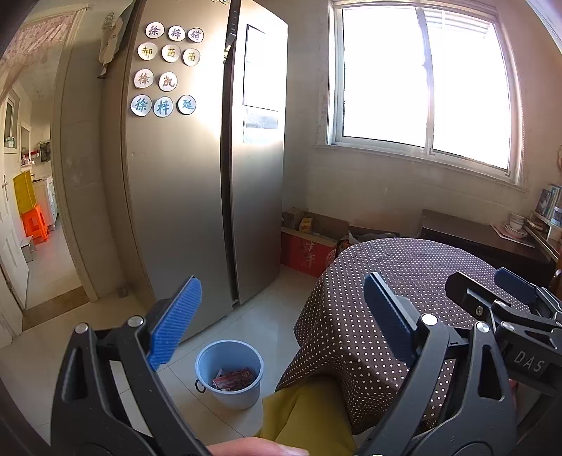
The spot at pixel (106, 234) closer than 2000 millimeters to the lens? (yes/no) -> Yes.
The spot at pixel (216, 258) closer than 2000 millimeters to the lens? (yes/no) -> Yes.
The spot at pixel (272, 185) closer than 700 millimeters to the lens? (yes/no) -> No.
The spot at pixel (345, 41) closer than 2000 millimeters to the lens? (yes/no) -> Yes.
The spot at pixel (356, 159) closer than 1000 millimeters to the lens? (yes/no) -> No.
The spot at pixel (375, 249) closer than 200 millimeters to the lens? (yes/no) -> No.
